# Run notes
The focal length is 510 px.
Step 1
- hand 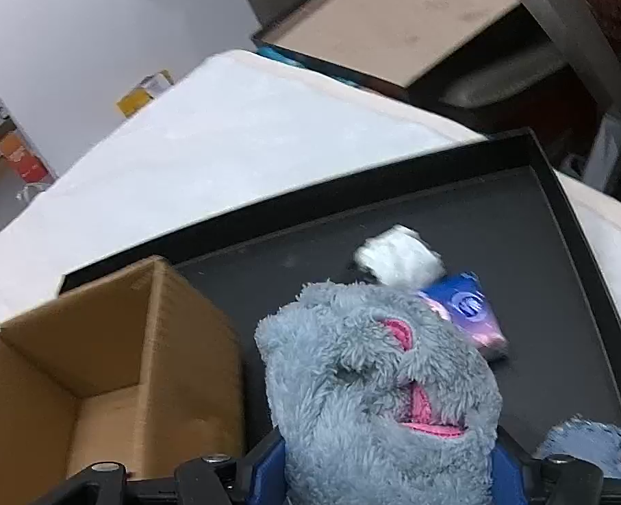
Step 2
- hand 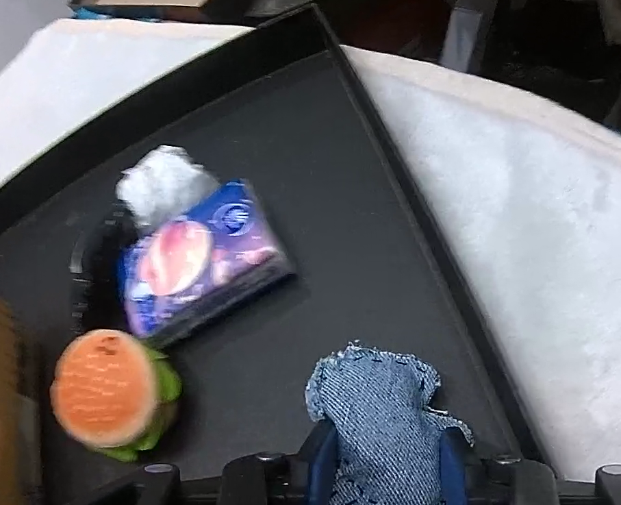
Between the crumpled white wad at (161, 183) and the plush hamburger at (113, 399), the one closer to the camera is the plush hamburger.
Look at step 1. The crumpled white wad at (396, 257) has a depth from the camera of 28.5 cm.
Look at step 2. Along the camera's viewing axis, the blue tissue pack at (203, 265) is 20.0 cm out.
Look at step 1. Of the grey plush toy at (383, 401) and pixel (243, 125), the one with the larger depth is pixel (243, 125).
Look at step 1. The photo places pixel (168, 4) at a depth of 141.2 cm.
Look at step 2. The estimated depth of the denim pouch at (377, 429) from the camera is 13.8 cm.
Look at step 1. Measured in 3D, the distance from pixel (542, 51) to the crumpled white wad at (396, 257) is 36.4 cm.
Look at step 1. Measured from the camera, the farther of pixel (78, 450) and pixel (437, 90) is pixel (437, 90).
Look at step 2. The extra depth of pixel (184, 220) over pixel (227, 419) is 3.3 cm.
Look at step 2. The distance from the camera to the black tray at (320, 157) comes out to 23.7 cm.
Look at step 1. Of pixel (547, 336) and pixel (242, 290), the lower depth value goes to pixel (547, 336).
